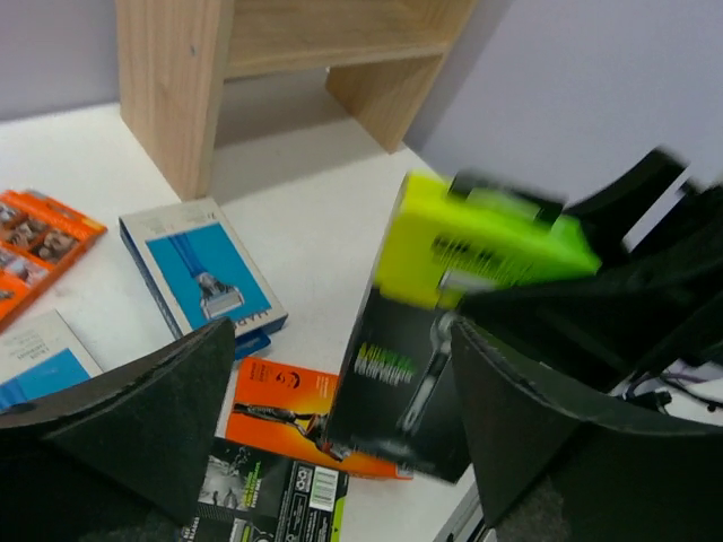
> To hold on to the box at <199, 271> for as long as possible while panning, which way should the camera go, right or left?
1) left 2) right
1
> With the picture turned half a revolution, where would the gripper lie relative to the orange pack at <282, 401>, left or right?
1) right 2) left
2
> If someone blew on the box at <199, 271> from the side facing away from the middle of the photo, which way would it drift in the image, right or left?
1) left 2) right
2
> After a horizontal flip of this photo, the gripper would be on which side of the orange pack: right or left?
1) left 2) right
1
